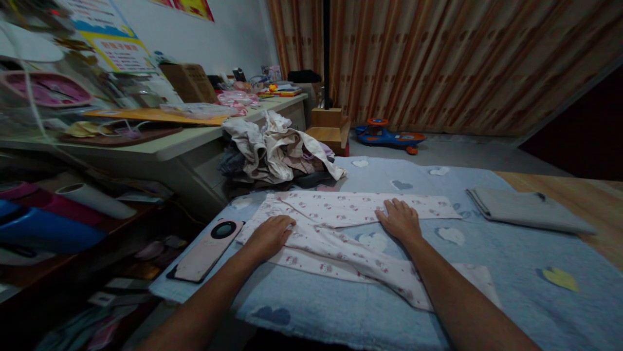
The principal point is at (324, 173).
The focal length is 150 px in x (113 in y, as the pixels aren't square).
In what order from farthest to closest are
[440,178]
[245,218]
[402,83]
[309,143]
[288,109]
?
[402,83], [288,109], [440,178], [309,143], [245,218]

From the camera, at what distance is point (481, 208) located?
436 mm

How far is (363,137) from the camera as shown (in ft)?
6.40

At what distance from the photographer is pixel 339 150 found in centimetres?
83.8

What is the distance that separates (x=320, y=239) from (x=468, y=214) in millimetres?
447

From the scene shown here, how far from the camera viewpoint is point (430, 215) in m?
0.45

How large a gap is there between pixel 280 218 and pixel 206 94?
69.5 cm

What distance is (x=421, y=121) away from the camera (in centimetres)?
191.8

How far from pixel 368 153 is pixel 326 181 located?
4.019 feet

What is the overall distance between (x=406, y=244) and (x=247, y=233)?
0.38m

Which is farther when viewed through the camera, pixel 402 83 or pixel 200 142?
pixel 402 83

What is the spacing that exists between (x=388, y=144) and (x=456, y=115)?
0.91m

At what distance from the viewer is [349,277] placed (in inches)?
12.17

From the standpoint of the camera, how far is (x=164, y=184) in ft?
1.76

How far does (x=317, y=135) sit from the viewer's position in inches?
34.37

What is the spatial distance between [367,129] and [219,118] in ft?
5.56

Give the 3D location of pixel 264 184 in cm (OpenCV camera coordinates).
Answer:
(-20.8, 5.0, 52.2)

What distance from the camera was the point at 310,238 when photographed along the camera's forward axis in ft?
1.23

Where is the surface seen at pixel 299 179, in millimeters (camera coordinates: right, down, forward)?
(-86, 29, 530)

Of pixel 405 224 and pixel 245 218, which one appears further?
pixel 245 218

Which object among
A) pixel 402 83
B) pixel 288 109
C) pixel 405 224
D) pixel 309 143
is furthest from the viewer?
pixel 402 83

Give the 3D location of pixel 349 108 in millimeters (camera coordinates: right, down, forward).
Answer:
(314, -1076, 1892)
